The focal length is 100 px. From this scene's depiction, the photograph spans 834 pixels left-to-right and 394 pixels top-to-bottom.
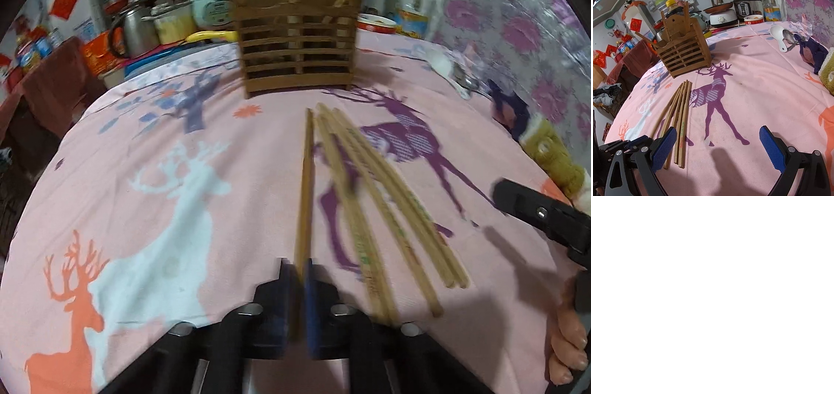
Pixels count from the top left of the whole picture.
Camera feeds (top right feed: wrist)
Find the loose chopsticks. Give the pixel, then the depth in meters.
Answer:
[681, 111], 0.204 meters

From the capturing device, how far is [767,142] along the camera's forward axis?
3.30 inches

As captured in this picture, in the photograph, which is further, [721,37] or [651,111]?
[721,37]

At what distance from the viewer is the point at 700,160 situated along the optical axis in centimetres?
12.6

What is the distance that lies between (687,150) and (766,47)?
0.327 meters

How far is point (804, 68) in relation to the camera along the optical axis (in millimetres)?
155

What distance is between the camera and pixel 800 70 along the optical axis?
15.8 centimetres

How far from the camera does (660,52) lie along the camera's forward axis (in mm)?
274

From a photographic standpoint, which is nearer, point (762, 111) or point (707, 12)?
point (762, 111)

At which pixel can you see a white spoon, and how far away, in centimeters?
[777,33], 28.4 centimeters

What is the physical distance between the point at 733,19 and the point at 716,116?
0.792m

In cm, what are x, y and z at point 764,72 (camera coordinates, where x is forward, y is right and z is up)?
(18.5, 10.0, 5.0)

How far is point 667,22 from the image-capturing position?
0.829ft

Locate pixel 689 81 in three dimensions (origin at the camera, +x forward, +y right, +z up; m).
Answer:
(0.280, -0.068, 0.045)

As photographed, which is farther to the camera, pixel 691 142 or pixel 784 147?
pixel 691 142

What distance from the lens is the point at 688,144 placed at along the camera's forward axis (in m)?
0.151

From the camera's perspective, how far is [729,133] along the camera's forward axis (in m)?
0.139

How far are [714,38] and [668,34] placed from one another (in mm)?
284

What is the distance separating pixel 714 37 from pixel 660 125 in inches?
18.88

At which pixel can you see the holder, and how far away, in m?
[684,57], 0.285 m

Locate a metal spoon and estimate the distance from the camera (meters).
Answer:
(788, 36), 0.241 meters
